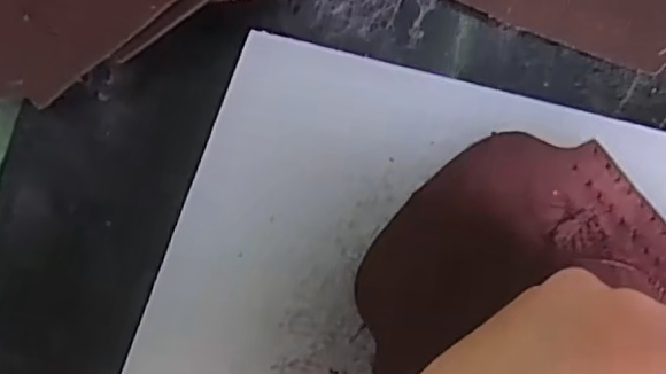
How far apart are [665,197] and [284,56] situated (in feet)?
0.49

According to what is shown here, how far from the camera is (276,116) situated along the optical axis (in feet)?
0.86

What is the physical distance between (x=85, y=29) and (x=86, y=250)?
90 millimetres

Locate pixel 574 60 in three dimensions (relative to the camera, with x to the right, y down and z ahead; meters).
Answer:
(0.100, -0.053, 0.273)

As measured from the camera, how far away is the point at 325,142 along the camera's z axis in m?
0.26

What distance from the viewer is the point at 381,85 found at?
0.26 metres

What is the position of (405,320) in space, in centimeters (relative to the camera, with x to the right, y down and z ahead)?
(2.5, 4.4, 22.7)

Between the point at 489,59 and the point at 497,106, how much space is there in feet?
0.14

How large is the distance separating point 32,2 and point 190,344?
16.1 cm

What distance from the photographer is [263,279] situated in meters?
0.25

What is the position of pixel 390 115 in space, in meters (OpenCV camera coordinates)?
(0.022, -0.026, 0.253)

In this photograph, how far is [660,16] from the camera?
0.866 feet

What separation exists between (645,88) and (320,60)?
5.16 inches

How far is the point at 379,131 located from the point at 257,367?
92mm

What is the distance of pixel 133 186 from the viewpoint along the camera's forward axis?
300mm

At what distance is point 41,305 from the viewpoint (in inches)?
11.49

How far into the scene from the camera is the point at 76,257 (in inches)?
11.63

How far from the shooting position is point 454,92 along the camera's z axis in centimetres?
25.0
